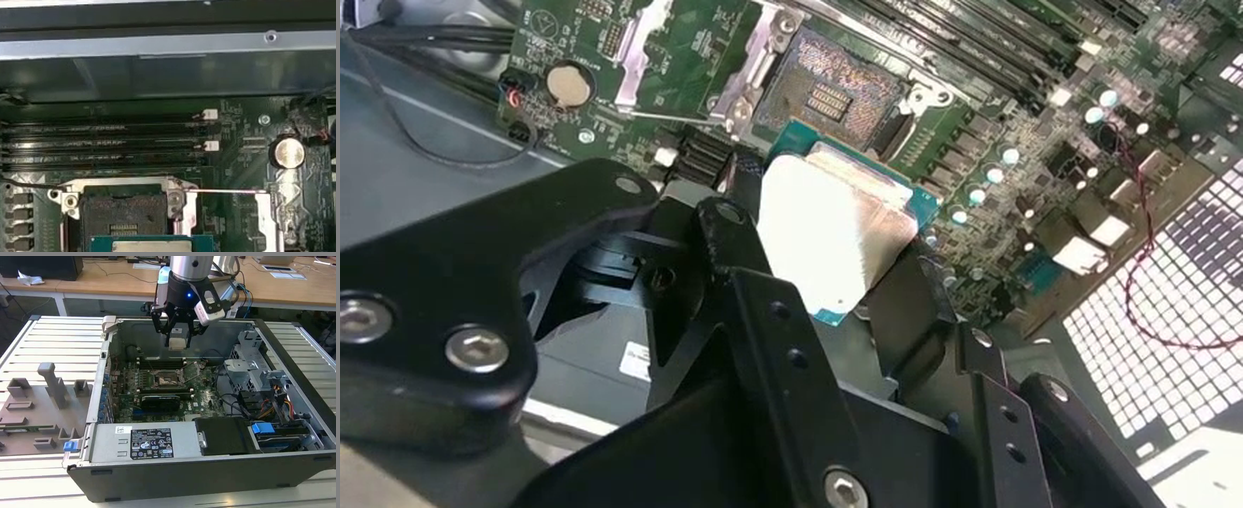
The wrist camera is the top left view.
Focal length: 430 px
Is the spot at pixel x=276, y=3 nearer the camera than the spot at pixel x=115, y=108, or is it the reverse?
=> the spot at pixel x=276, y=3
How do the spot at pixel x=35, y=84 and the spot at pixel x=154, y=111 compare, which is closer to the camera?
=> the spot at pixel x=35, y=84
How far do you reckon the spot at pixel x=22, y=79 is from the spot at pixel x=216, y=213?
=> 16 centimeters
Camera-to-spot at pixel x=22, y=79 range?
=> 24 centimeters
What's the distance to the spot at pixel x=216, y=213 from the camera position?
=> 29 centimeters
